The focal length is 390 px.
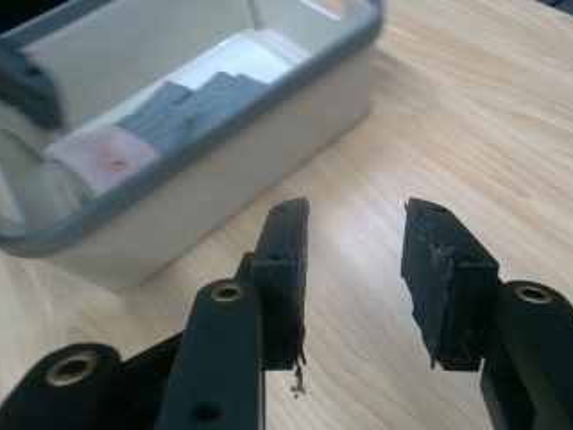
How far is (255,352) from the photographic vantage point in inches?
2.25

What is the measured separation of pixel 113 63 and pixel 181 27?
6.8 cm

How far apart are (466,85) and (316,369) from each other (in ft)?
0.822

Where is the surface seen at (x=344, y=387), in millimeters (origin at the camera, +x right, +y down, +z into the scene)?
(32, 95, 211)

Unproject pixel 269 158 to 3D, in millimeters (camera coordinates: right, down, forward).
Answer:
(-11, -37, 261)

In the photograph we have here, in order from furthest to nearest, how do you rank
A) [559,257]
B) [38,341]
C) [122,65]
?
[122,65] → [38,341] → [559,257]

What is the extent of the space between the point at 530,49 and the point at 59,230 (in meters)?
0.371

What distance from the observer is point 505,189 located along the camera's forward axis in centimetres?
25.3

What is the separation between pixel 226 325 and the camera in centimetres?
6.3

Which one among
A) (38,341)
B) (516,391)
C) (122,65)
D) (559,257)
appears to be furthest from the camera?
(122,65)

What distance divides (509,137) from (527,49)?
10.4 centimetres

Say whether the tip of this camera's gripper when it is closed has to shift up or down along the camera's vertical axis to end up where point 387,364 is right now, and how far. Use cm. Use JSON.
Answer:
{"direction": "down", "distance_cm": 7.7}

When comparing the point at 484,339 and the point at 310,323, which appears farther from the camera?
the point at 310,323

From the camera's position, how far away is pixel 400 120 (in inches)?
11.82

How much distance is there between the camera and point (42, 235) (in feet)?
0.630

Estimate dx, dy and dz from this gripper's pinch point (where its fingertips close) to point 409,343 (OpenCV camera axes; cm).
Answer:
(5.2, 6.6, 10.4)

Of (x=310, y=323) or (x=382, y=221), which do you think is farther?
(x=382, y=221)

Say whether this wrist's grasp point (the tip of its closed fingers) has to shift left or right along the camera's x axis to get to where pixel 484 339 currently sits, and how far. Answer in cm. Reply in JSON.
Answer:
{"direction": "right", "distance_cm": 2.1}

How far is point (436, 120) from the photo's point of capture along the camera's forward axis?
0.294 m

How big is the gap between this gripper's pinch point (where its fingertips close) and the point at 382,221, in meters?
0.155

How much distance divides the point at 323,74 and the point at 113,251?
15.8 centimetres

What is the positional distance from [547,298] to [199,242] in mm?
237

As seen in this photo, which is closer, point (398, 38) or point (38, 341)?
point (38, 341)

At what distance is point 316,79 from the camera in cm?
23.0

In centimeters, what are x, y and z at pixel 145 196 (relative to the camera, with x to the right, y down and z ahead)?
(-7.2, -1.0, 20.6)

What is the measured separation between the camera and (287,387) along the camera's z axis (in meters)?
0.217

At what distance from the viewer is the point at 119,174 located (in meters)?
0.257
